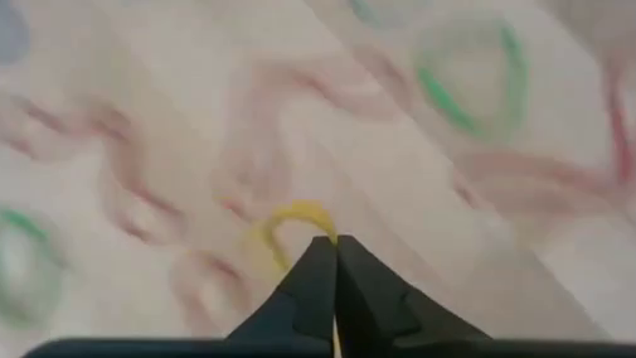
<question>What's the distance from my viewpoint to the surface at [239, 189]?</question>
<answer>About 23.0 cm from the camera.</answer>
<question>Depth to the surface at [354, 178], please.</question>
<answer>Somewhere near 22.8 cm.</answer>
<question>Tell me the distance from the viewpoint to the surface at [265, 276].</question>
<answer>It's 22.3 cm away.</answer>
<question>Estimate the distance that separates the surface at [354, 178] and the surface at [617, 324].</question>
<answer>Approximately 15.0 cm.</answer>
